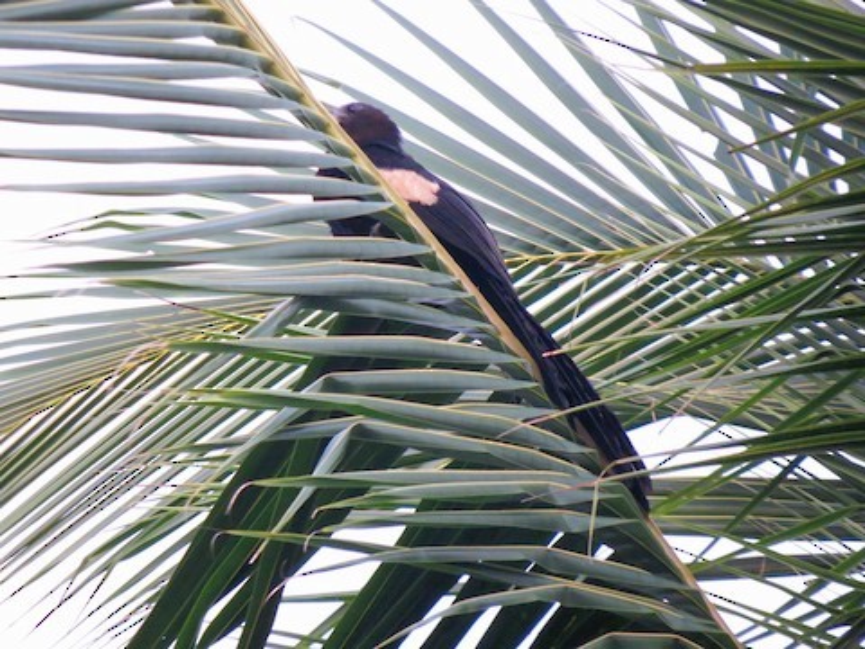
Input: How far is the bird's body @ <489, 283> away from point <98, 276>, in m?
Output: 0.42
Input: Between the bird's body and point <808, 29>, which is nearer the lens?
Output: point <808, 29>
Input: Which is closer to the camera if you compare point <98, 276> and point <202, 15>?
Output: point <98, 276>
Input: depth of point <566, 377>
(Unit: m)
Output: 1.51
Input: If you stretched a string from point <202, 15> straight to point <808, 29>, how long would it be, in m?
Output: 0.46
